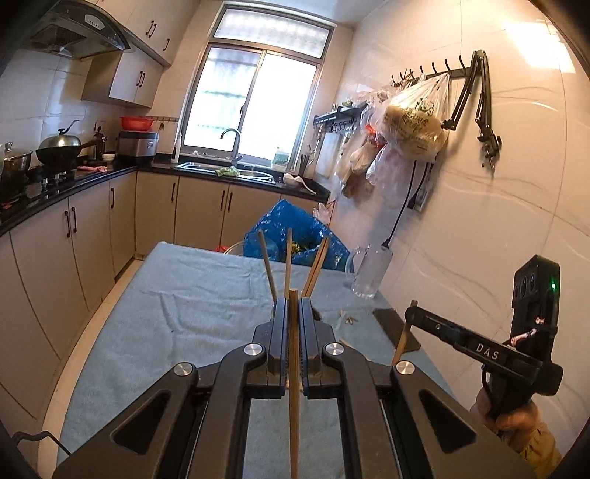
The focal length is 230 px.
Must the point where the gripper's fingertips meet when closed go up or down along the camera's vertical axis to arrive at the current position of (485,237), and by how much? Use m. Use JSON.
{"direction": "up", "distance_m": 0.056}

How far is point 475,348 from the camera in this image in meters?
0.111

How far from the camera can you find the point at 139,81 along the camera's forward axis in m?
1.093

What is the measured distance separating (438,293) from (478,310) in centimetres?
15.9

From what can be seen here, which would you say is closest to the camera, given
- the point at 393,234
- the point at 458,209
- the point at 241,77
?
the point at 458,209

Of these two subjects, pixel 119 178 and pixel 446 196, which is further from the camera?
pixel 119 178

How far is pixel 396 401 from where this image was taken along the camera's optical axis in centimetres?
5.5

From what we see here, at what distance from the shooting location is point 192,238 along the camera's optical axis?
5.141 ft

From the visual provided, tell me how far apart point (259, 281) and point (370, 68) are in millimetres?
1587

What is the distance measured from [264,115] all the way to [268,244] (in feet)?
5.033

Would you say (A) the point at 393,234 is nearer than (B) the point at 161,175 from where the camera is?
Yes

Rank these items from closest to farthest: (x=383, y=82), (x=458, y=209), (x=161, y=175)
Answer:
(x=458, y=209), (x=383, y=82), (x=161, y=175)

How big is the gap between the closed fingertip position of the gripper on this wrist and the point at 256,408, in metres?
0.249

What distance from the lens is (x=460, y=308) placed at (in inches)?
19.32

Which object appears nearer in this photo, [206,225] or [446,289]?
[446,289]

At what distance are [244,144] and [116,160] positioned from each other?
1.163 meters

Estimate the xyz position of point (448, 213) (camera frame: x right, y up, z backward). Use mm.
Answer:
(485, 103, -590)

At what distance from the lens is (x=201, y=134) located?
6.025 feet

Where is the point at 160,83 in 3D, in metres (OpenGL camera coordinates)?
(-1.225, 1.493, -1.401)

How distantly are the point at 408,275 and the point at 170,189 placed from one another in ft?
4.956

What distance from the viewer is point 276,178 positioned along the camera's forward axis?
70.23 inches

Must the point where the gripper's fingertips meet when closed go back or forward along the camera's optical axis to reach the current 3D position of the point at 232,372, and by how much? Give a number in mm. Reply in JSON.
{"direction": "back", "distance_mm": 66}

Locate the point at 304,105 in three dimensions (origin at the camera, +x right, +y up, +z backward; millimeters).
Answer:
(95, 1340, -1863)

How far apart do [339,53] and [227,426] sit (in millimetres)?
2507

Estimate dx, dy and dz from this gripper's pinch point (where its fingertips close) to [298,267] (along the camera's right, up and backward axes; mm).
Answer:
(13, -33, -575)

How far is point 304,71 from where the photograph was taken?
1710 millimetres

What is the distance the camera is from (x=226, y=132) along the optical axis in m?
1.670
